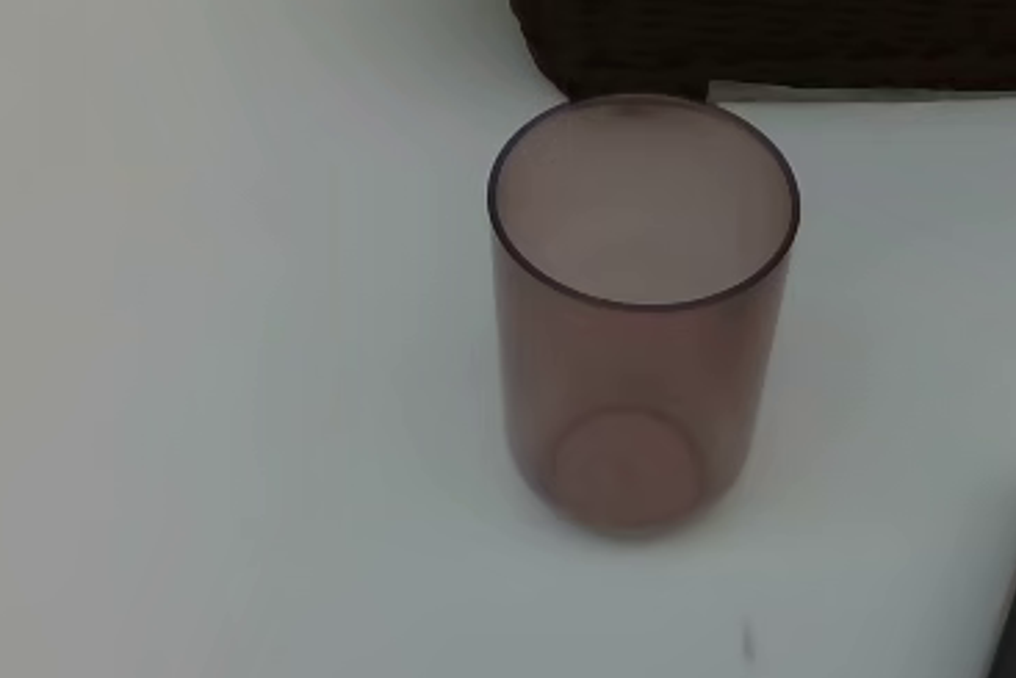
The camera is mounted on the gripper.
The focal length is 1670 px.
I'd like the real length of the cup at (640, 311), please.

11.1 centimetres.

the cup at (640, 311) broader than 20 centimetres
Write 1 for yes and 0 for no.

0

